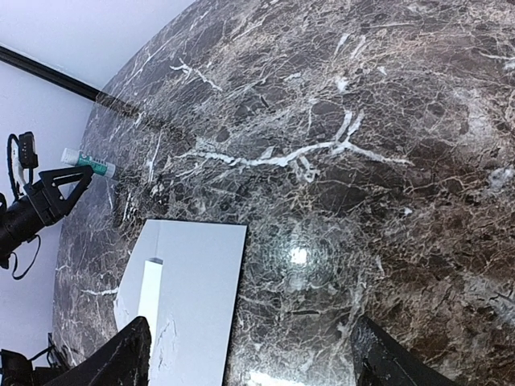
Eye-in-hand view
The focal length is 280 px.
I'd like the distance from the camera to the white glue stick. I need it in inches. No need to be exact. ~14 inches
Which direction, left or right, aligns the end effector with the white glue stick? left
